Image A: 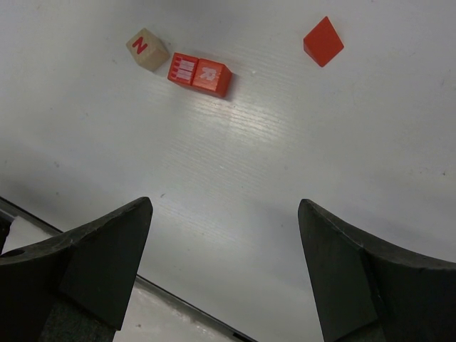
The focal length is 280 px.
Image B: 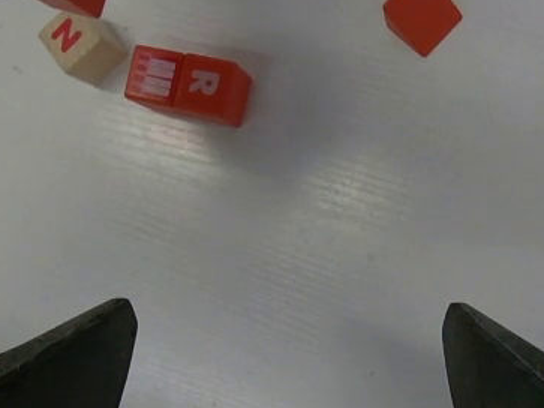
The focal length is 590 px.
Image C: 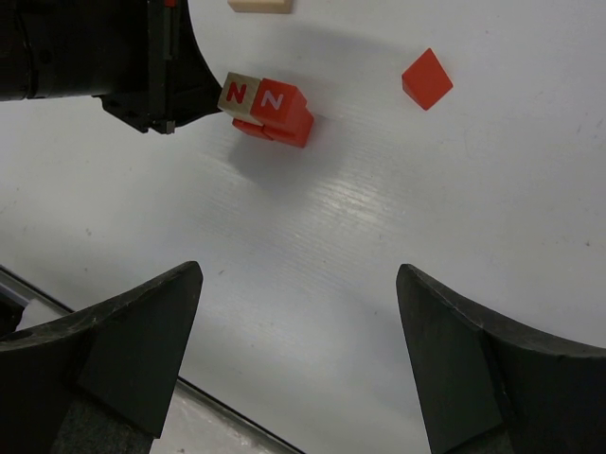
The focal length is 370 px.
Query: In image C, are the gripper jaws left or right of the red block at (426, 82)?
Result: left
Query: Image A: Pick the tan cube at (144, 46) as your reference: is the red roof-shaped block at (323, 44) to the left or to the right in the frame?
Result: right
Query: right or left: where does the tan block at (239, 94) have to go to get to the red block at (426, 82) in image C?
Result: right
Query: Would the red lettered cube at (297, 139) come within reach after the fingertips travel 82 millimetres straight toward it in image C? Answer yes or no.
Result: no
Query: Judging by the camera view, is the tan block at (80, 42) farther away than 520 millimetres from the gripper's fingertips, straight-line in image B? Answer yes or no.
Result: no
